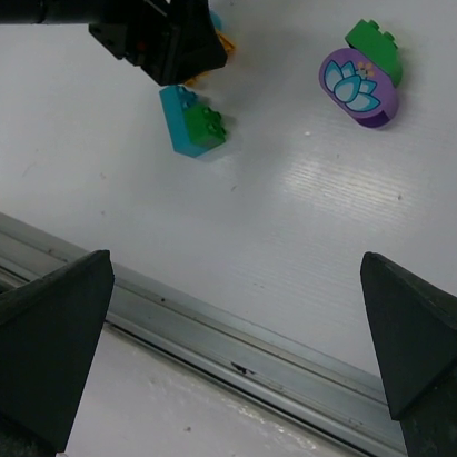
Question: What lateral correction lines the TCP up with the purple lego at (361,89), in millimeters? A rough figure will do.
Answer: right: 85 mm

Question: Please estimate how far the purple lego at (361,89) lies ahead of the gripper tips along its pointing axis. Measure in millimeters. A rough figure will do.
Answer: roughly 192 mm

